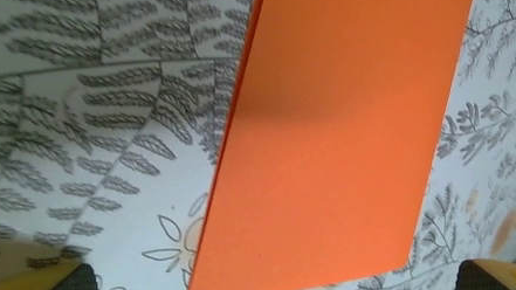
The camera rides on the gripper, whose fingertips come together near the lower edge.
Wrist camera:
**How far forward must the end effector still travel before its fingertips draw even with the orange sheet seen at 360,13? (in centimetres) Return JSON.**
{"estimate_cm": 5.2}

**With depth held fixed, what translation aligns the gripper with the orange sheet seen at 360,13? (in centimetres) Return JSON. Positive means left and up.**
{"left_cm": -2.3, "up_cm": 4.3}

